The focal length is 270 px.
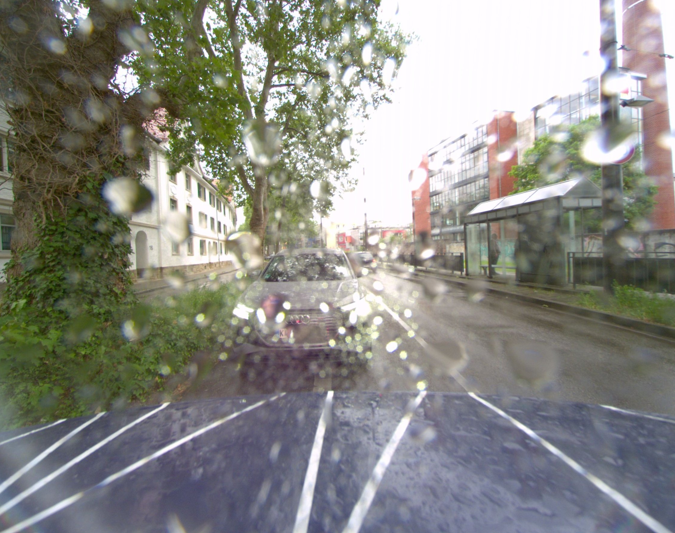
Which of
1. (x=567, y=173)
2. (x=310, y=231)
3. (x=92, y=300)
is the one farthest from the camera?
(x=310, y=231)

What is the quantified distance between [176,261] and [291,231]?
25.9 meters

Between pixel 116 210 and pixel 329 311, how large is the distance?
2892mm

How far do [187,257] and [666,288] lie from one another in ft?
89.9

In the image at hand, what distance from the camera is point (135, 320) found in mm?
3603

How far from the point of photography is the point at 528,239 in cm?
884

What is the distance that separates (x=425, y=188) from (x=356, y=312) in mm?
47961

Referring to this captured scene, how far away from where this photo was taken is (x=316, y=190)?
61.3 feet

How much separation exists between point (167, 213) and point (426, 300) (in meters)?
20.5

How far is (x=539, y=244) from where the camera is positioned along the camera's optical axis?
331 inches

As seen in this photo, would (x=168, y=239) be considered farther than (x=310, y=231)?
No

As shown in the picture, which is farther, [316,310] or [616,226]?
[616,226]

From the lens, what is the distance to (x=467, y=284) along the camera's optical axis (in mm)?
11064

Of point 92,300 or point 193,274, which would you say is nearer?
point 92,300

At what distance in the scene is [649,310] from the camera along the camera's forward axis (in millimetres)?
4959

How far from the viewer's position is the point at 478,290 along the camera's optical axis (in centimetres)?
989

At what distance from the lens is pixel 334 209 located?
21.9 m

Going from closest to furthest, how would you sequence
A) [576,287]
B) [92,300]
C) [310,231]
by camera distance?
[92,300], [576,287], [310,231]

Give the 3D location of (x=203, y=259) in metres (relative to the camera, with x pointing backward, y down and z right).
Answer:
(-28.69, -0.75, -14.27)

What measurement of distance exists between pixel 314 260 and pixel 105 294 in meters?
2.97

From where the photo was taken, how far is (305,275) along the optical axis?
6.44m

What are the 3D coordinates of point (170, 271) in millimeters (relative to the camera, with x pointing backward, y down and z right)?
(-20739, 359, -12856)

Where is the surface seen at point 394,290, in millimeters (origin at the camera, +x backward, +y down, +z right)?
(-11147, 942, 2267)
